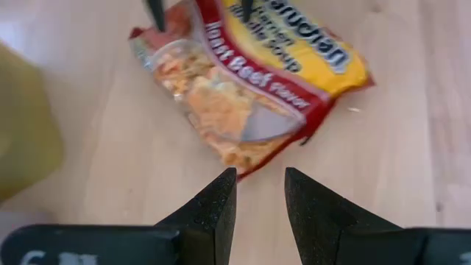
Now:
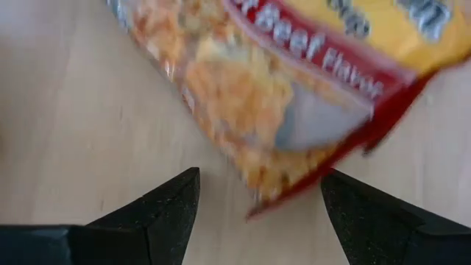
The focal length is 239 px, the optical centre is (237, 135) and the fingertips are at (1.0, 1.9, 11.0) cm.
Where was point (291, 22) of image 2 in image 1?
[252, 65]
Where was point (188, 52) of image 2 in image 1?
[189, 85]
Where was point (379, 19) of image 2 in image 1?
[307, 62]
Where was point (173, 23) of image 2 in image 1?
[180, 68]
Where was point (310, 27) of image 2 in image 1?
[264, 68]
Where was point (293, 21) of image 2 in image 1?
[253, 65]
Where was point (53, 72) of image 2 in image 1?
[98, 100]
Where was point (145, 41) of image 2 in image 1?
[162, 79]
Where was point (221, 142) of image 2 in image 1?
[209, 139]
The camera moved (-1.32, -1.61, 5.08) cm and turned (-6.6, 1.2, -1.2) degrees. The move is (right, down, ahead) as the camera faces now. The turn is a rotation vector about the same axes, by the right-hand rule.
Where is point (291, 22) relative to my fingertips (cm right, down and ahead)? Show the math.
Same point in image 1: (252, 65)
Lens distortion: small
Corrected for the turn = (252, 65) rotated by (6.6, -1.2, 1.2) degrees = (249, 34)
Shift in x = 249 - 291 = -42 px
Pixels from centre = 249 - 237 = 12 px
Depth = (focal length * move right - pixels from centre * move ahead) / shift = (239 * (-1.32) - 12 * 5.08) / (-42) = (-315.48 - 60.96) / (-42) = -376.44 / (-42) = 9.0 cm
Right of the camera = (x - centre x) * depth / focal length = (291 - 237) * 9.0 / 239 = 2.0 cm
Down from the camera = (y - centre y) * depth / focal length = (22 - 135) * 9.0 / 239 = -4.3 cm
Offset = (right, down, depth) - fingertips = (2.0, -4.3, 9.0) - (1.0, 1.9, 11.0) = (1.0, -6.2, -2.0) cm
Between the fingers? no
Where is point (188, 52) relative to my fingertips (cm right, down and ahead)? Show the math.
Same point in image 1: (189, 85)
Lens distortion: small
Corrected for the turn = (189, 85) rotated by (6.6, -1.2, 1.2) degrees = (184, 54)
Shift in x = 184 - 188 = -4 px, too small to triangulate
Depth ≈ 9.0 cm
Right of the camera = (x - centre x) * depth / focal length = (188 - 237) * 9.0 / 239 = -1.8 cm
Down from the camera = (y - centre y) * depth / focal length = (52 - 135) * 9.0 / 239 = -3.1 cm
Offset = (right, down, depth) - fingertips = (-1.8, -3.1, 9.0) - (1.0, 1.9, 11.0) = (-2.8, -5.0, -2.0) cm
Between the fingers? no
